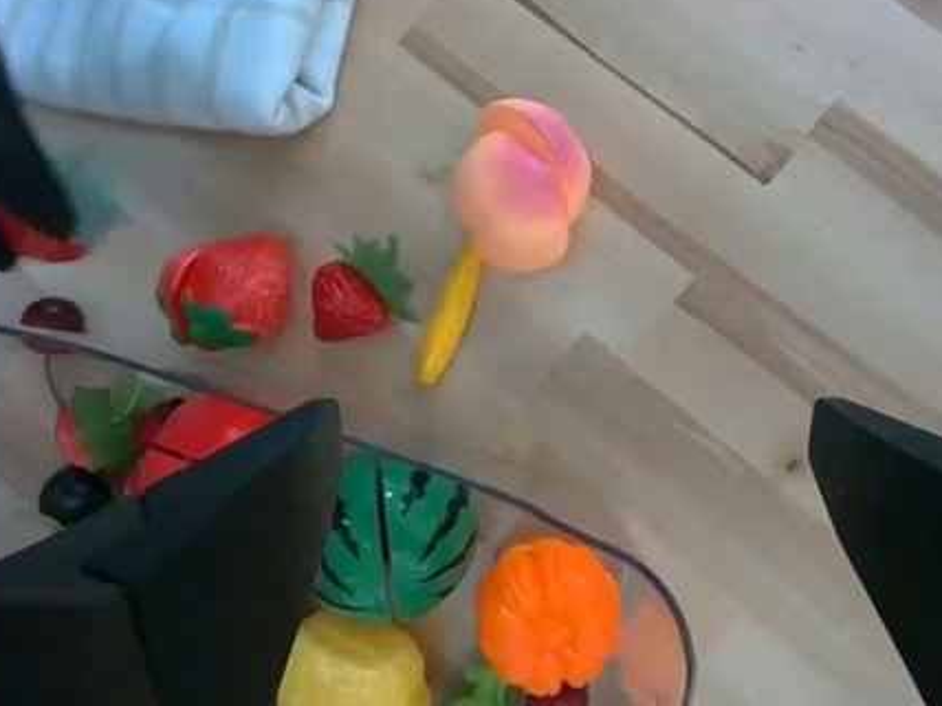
Prompt: In this photo, with respect to the strawberry at (364, 287), does the pink-orange toy fruit at (524, 166) appear left or right?
Response: right

Prompt: Would the fingers be to the right of the striped watermelon at (397, 555) in this picture?
Response: yes

Prompt: In this photo, would you say the striped watermelon at (397, 555) is down or up from the strawberry at (364, 287)?
Response: down

